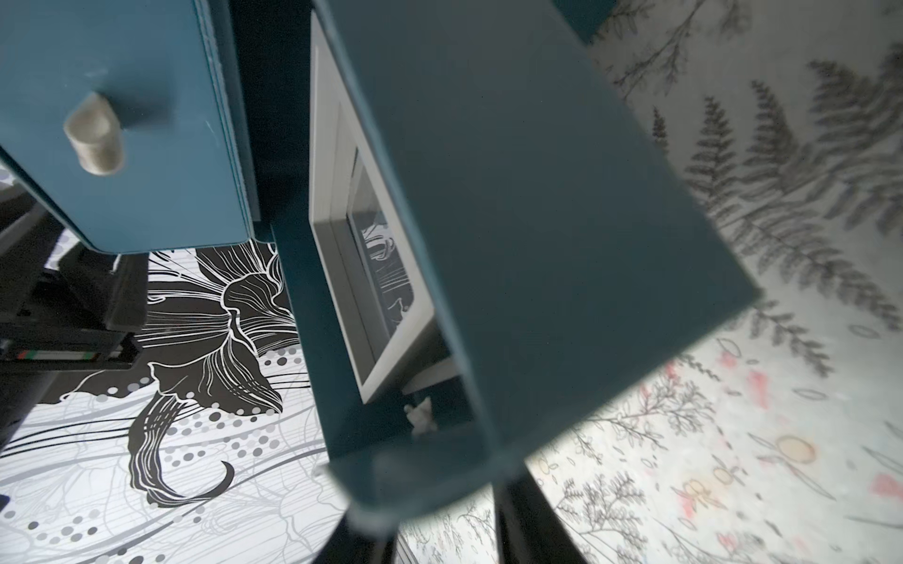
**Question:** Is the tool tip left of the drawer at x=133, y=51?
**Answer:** No

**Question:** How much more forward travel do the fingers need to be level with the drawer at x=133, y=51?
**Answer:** Estimated 0.058 metres.

